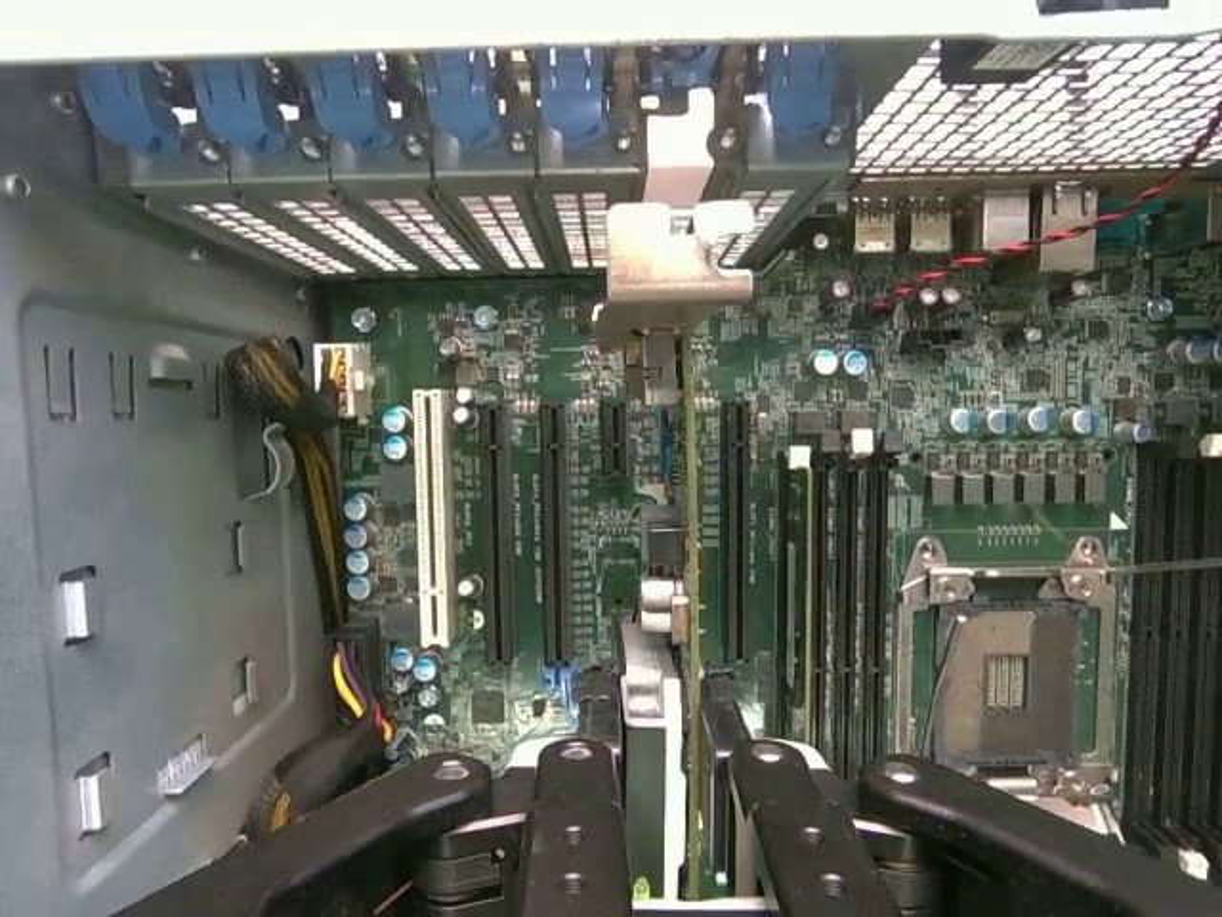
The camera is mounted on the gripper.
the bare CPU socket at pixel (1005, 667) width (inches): 1.8
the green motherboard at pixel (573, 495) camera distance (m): 0.260
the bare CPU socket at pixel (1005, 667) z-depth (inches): 10.3
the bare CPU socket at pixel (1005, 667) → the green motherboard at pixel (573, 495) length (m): 0.162
